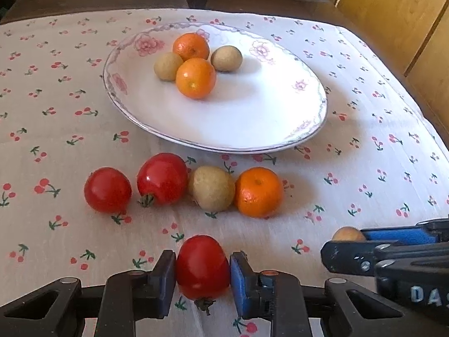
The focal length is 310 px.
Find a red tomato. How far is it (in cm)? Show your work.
Location: (107, 190)
Endpoints: (86, 181), (129, 200)
Size in pixels = sqrt((129 - 86)^2 + (200 - 181)^2) = 47 px
Physical size: about 2.8 cm
Depth = focal length * physical size / size in pixels = 310 * 2.8 / 47 = 18.5 cm
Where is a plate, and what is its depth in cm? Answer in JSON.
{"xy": [271, 105], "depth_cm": 26.5}
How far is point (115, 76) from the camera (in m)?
0.225
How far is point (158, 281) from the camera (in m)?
0.112
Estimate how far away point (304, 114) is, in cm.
24.1
